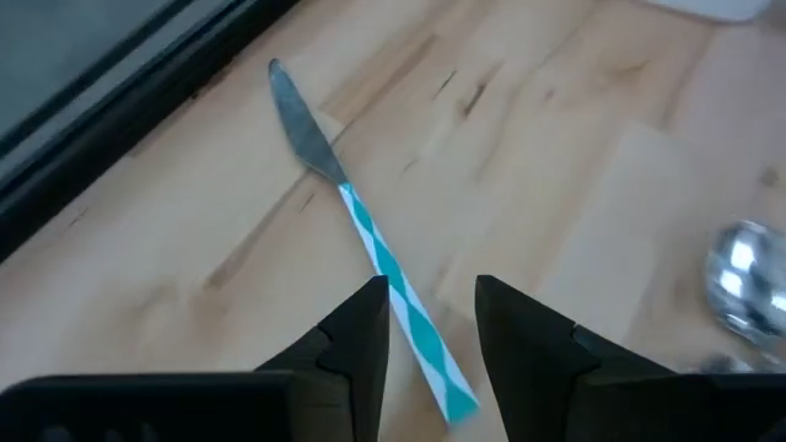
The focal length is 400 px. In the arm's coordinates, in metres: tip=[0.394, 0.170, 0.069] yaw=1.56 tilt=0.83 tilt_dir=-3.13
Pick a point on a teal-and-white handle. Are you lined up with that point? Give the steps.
Teal-and-white handle: at (451, 391)
Where the gripper would land, going straight down: (426, 339)
Offset right in the picture ≈ 0.009 m
Offset up in the picture ≈ -0.020 m
Picture right, in the arm's axes = (cos(yaw), sin(yaw)) = (cos(1.56), sin(1.56)) = (0.011, 1.000)
Picture up, in the arm's axes = (-sin(yaw), cos(yaw)) = (-1.000, 0.011)
Move = offset right × picture right + offset up × picture up = 0.009 × (0.011, 1.000) + (-0.020) × (-1.000, 0.011) = (0.020, 0.009) m
Goal = tip + move = (0.394, 0.170) + (0.020, 0.009) = (0.414, 0.179) m
Length of the move = √(0.020² + 0.009²) = 0.022 m
Lined up (within 0.02 m)? 0.022 ≥ 0.02, so no
